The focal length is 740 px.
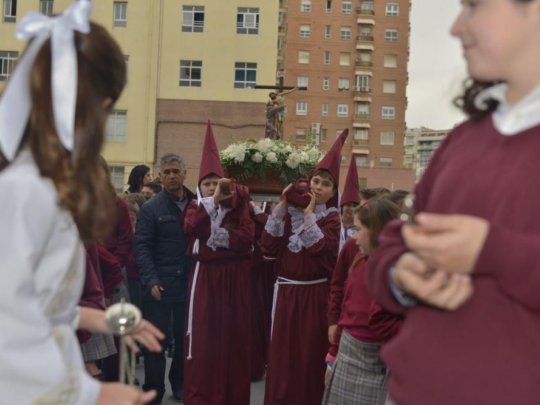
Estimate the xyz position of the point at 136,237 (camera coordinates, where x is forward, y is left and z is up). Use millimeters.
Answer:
(7065, 1274, -337)

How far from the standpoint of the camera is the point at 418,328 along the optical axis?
1.74m

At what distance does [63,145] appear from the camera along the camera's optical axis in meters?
1.82

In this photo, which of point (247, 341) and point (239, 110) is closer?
point (247, 341)

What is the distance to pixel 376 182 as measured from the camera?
6200cm

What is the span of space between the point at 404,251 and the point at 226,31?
30934 millimetres

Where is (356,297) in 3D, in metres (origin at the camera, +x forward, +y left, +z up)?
(4.47, -0.52, -0.58)

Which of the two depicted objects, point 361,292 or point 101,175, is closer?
point 101,175

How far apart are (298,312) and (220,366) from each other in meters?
0.82

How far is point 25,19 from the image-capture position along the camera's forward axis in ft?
6.35

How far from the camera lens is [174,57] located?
105ft

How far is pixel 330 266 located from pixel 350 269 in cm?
167

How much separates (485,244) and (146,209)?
19.0ft

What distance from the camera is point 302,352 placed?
20.7 ft

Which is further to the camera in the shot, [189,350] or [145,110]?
[145,110]

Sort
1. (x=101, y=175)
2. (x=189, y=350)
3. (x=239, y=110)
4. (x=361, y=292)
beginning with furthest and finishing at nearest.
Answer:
(x=239, y=110)
(x=189, y=350)
(x=361, y=292)
(x=101, y=175)

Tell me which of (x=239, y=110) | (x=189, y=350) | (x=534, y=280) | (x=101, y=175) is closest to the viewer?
(x=534, y=280)

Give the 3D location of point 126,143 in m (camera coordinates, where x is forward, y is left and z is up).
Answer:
(32.06, 6.25, 2.56)

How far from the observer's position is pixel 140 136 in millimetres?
32004

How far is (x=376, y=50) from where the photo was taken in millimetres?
65229

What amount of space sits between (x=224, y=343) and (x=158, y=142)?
86.5 ft

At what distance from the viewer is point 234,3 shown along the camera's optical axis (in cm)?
3170

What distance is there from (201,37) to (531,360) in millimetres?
31428
